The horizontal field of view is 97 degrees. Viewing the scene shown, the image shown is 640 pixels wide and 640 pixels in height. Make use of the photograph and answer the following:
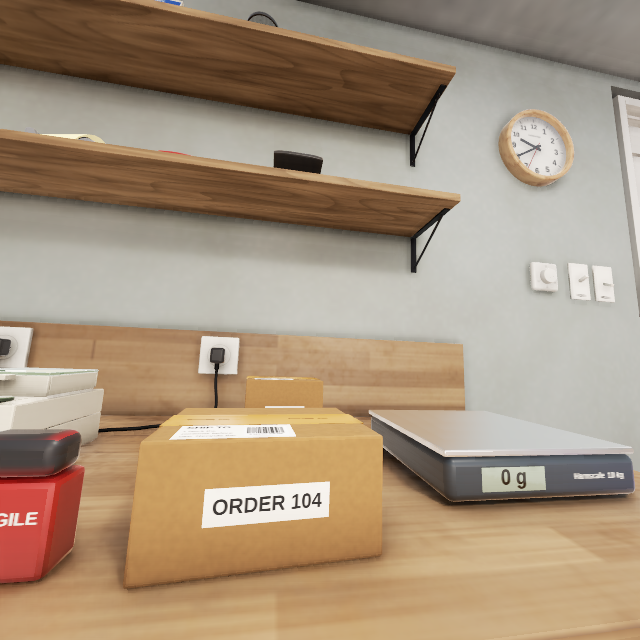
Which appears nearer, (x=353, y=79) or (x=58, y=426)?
(x=58, y=426)

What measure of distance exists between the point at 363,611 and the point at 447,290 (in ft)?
2.484

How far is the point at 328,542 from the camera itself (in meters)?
0.187

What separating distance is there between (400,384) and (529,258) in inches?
22.38

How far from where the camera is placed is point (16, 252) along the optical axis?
62.5cm

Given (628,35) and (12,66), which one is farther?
(628,35)

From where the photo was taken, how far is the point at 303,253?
28.88 inches

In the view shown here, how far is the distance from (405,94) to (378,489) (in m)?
0.873

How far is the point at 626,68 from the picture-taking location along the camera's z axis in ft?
3.241

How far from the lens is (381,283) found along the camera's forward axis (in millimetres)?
758

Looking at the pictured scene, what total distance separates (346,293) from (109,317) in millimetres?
559

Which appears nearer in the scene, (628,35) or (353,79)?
(353,79)

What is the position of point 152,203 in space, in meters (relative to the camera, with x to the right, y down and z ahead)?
(-0.393, -0.273, 0.661)

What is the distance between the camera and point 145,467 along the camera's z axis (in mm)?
169

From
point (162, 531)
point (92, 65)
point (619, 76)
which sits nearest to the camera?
point (162, 531)

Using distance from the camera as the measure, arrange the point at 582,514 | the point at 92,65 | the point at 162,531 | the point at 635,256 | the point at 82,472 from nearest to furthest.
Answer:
the point at 162,531 → the point at 82,472 → the point at 582,514 → the point at 92,65 → the point at 635,256

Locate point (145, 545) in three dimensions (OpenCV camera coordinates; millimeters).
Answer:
(-101, 131, 164)

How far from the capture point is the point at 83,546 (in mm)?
193

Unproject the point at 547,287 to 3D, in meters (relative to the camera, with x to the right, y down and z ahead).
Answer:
(0.666, -0.095, 0.825)

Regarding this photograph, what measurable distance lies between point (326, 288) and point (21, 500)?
24.66 inches

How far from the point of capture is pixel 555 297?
0.844 meters

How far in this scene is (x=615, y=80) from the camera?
3.319ft

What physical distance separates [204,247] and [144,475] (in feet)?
2.029
